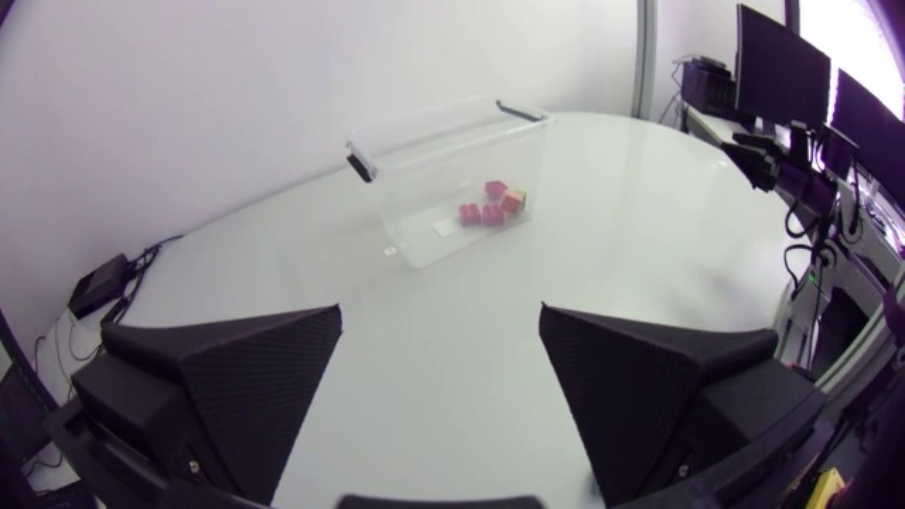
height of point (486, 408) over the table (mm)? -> 0 mm.
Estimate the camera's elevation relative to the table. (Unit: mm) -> 327 mm.
